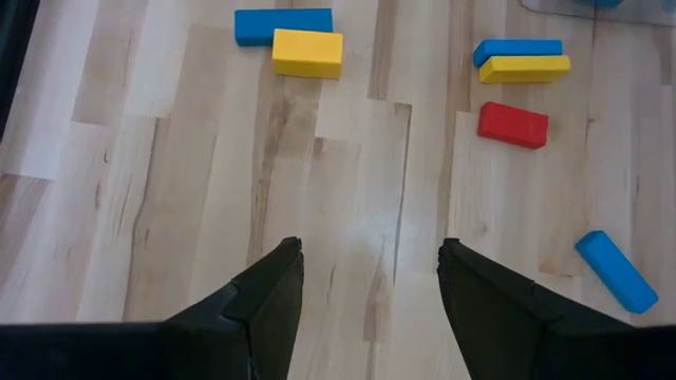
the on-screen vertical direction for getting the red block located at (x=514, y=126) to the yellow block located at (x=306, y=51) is up
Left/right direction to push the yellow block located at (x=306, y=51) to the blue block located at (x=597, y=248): right.
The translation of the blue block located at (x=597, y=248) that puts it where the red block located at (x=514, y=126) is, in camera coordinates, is 0.069 meters to the left, 0.112 meters up and 0.011 meters forward.
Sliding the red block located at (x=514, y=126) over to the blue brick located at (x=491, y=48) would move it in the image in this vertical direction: up.
